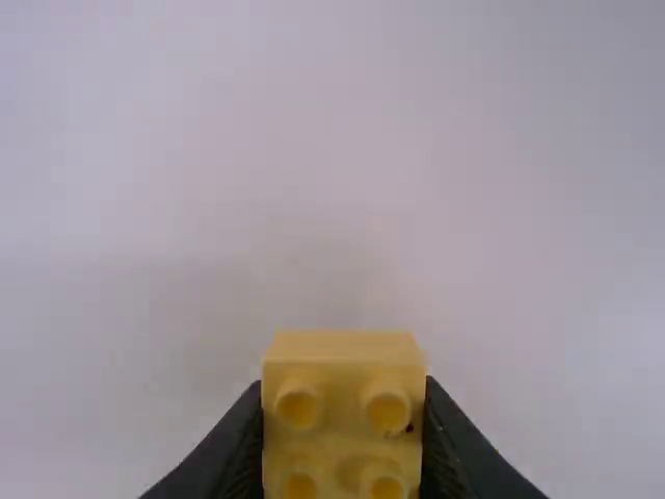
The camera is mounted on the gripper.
Tell me how far into the scene point (17, 87) sits, measured from the camera. 0.163 meters
Give the 3D distance separating the yellow block at (344, 365) and point (232, 258). 0.097 meters
How much extra distance from the camera does point (227, 231) have compared with the yellow block at (344, 365)? 0.085 meters
